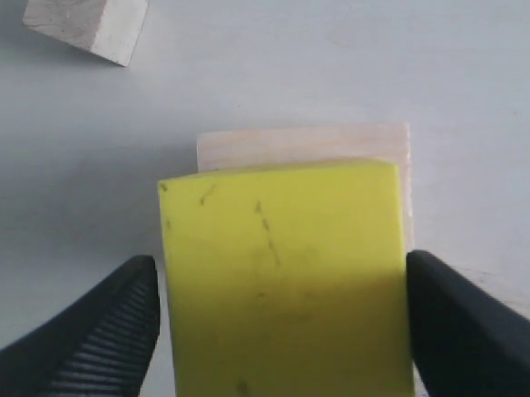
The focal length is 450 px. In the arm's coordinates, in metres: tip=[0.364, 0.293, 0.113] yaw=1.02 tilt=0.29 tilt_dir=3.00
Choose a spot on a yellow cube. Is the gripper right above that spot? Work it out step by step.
Yellow cube: at (285, 256)
Going straight down, the gripper lands at: (280, 287)
Offset right in the image ≈ 0.001 m
Offset up in the image ≈ 0.011 m
Image right, in the arm's axes = (cos(yaw), sin(yaw)) = (cos(1.02), sin(1.02)) = (0.523, 0.852)
Image up, in the arm's axes = (-sin(yaw), cos(yaw)) = (-0.852, 0.523)
Move = offset right × image right + offset up × image up = 0.001 × (0.523, 0.852) + 0.011 × (-0.852, 0.523) = (-0.009, 0.007) m
Target = tip + move = (0.364, 0.293) + (-0.009, 0.007) = (0.355, 0.300) m
Length of the move = √((-0.009)² + 0.007²) = 0.011 m
Lined up (within 0.02 m)? 0.011 < 0.02, so yes
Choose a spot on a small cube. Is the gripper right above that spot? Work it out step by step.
Small cube: at (81, 4)
Going straight down, the gripper lands at: (280, 287)
Offset right in the image ≈ -0.105 m
Offset up in the image ≈ 0.096 m
Image right, in the arm's axes = (cos(yaw), sin(yaw)) = (cos(1.02), sin(1.02)) = (0.523, 0.852)
Image up, in the arm's axes = (-sin(yaw), cos(yaw)) = (-0.852, 0.523)
Move = offset right × image right + offset up × image up = -0.105 × (0.523, 0.852) + 0.096 × (-0.852, 0.523) = (-0.137, -0.039) m
Target = tip + move = (0.364, 0.293) + (-0.137, -0.039) = (0.227, 0.254) m
Length of the move = √((-0.137)² + (-0.039)²) = 0.142 m
Lined up (within 0.02 m)? 0.142 ≥ 0.02, so no
